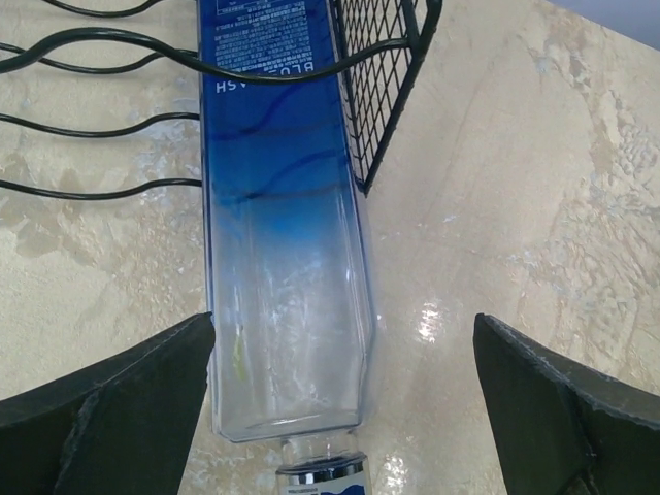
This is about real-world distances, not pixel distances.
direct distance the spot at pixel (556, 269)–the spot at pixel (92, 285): 26 cm
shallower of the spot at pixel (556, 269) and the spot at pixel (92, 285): the spot at pixel (92, 285)
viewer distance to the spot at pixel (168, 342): 12 cm
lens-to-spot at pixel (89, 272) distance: 23 cm
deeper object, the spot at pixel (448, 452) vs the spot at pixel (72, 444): the spot at pixel (448, 452)
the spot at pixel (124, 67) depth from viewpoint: 26 cm
